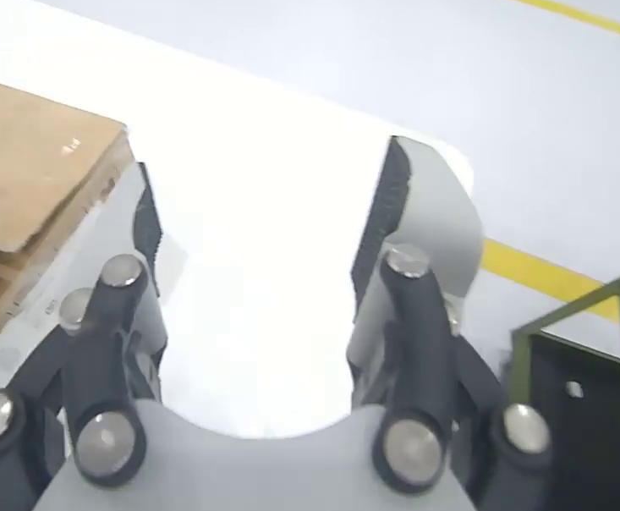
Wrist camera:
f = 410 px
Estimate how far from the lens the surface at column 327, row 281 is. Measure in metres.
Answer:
0.426 m
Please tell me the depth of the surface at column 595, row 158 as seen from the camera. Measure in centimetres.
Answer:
139.8 cm
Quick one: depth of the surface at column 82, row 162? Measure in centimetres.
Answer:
26.1 cm
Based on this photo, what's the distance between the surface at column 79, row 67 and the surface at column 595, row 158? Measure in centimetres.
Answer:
157.6 cm
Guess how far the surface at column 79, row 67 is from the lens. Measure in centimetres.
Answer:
49.7 cm
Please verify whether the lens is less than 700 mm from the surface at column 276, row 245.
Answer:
yep
